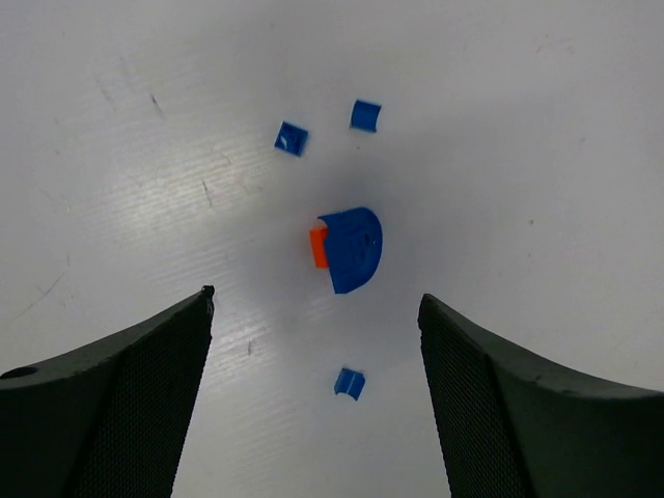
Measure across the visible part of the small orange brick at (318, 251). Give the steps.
Real span ≈ 2.6 cm
Edges: (318, 227), (318, 268)
Span in the image = 268 − 227 = 41 px
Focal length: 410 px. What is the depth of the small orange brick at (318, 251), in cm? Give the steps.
Distance from the camera = focal length × real span / span in the image = 410 × 2.6 / 41 = 26.0 cm
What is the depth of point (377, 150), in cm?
25.2
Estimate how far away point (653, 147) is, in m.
0.28
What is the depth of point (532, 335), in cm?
28.7
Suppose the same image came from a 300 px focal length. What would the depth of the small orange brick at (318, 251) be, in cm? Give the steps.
Distance from the camera = focal length × real span / span in the image = 300 × 2.6 / 41 = 19.0 cm
